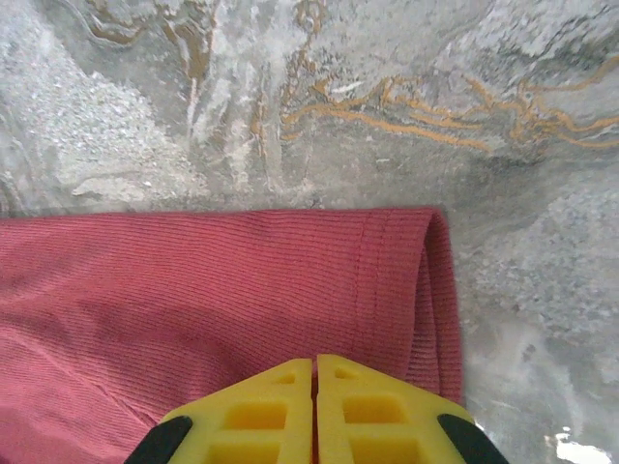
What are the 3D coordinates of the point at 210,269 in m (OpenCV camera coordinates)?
(-0.037, 0.013, 0.138)

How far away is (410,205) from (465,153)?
21mm

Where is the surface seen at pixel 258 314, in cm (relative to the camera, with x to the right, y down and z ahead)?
(-1.8, 2.8, 12.8)

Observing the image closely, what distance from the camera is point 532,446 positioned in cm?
10.6

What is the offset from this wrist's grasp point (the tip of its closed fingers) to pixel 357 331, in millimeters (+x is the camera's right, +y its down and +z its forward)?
(12, -7, 14)

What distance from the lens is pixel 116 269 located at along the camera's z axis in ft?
0.52

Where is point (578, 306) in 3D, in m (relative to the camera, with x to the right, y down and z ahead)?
(0.070, 0.020, 0.098)

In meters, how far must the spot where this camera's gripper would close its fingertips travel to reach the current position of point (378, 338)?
0.02

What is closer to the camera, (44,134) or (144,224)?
(144,224)

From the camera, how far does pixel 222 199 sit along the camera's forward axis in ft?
0.47

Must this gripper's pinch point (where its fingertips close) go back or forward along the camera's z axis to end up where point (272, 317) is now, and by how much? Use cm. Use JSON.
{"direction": "forward", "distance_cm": 3.1}

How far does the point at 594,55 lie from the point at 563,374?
0.270 ft

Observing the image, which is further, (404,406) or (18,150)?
(18,150)

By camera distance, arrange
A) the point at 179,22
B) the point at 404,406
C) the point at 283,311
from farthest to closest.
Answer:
the point at 179,22
the point at 283,311
the point at 404,406

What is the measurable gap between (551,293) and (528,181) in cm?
3.1

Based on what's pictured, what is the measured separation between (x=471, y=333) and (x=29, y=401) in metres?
0.22

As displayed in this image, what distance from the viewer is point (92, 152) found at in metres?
0.17

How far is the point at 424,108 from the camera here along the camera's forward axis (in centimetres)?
11.0

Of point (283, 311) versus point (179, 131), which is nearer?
point (283, 311)

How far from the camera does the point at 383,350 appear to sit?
0.10 m

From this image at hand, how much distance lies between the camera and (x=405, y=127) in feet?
0.37

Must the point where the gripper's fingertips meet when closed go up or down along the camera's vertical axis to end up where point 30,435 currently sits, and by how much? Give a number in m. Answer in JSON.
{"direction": "down", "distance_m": 0.078}

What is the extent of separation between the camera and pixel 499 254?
4.13 inches

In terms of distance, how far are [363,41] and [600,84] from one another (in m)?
0.06

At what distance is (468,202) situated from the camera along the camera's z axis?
107 millimetres

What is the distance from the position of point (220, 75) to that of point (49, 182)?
0.380ft

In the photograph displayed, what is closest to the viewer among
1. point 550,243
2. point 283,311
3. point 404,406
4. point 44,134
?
point 404,406
